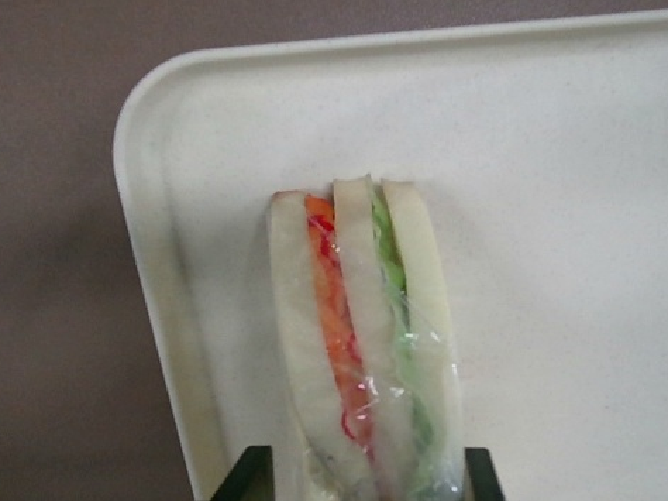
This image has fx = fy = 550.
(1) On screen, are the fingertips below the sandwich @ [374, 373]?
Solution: yes
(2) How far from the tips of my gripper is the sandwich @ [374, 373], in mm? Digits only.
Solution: 42
